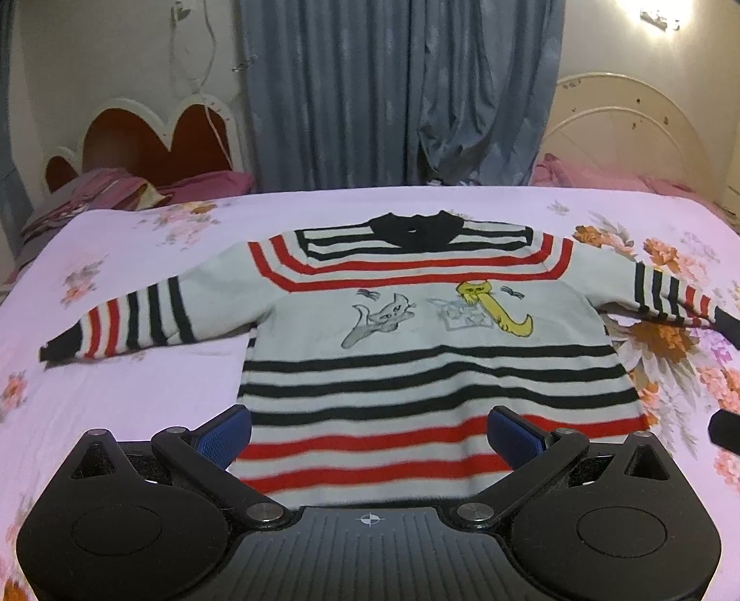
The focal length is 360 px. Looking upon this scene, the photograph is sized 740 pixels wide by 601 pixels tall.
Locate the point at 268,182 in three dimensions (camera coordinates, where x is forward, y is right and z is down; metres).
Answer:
(1.686, -0.502, -0.595)

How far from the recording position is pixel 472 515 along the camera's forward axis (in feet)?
0.190

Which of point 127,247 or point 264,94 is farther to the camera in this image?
point 264,94

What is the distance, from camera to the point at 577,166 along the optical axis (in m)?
1.634

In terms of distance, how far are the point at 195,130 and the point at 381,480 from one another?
6.004 ft

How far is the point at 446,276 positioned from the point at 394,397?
213 millimetres

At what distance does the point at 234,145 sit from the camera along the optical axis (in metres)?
1.591

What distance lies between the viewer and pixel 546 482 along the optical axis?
6.8 cm

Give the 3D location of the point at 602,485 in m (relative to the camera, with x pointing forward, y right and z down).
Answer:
(0.059, 0.051, 0.039)

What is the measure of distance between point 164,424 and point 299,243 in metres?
0.335

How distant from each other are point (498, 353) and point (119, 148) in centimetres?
207.6

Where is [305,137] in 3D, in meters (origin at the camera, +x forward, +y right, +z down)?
(1.571, -0.302, -0.774)

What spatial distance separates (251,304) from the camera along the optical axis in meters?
0.431

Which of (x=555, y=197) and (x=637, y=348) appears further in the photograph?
(x=555, y=197)

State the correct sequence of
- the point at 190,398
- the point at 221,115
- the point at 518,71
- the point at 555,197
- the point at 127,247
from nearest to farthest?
the point at 190,398 → the point at 127,247 → the point at 555,197 → the point at 518,71 → the point at 221,115

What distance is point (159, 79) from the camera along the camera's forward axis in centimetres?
134.9

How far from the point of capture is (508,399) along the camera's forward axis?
0.979 feet

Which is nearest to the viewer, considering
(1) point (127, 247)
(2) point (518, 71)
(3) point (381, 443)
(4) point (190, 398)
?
(3) point (381, 443)

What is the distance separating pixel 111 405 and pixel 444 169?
1.606 m

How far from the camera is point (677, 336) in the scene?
0.373 metres

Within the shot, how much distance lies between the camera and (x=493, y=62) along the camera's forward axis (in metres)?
1.235

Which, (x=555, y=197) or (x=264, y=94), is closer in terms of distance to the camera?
(x=555, y=197)

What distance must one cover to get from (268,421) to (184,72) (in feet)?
6.027
